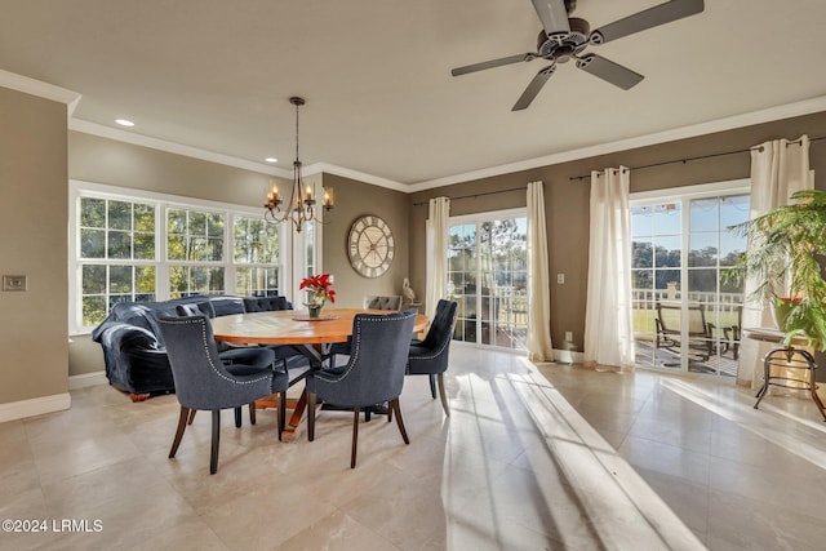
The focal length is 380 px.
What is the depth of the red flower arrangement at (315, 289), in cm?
313.5
